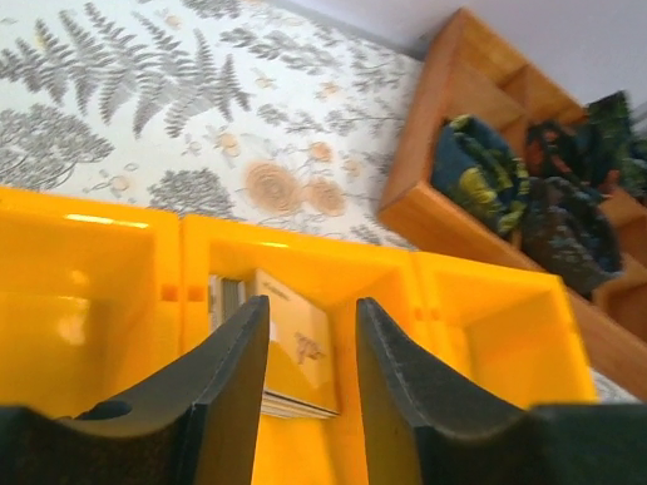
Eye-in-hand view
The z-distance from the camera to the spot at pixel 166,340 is 18.9 centimeters.
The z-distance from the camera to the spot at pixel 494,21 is 52.8 centimeters.
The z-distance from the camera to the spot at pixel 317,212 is 36.3 centimeters.
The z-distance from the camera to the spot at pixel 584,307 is 39.4 centimeters.
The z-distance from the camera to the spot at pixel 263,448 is 26.8 centimeters.
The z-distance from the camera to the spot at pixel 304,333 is 27.0 centimeters.
